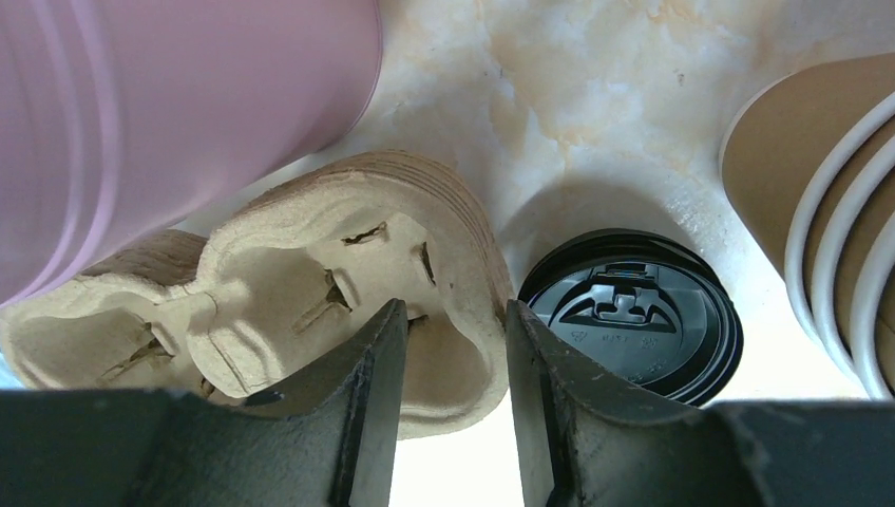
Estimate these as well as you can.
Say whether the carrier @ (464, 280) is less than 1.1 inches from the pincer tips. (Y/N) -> Y
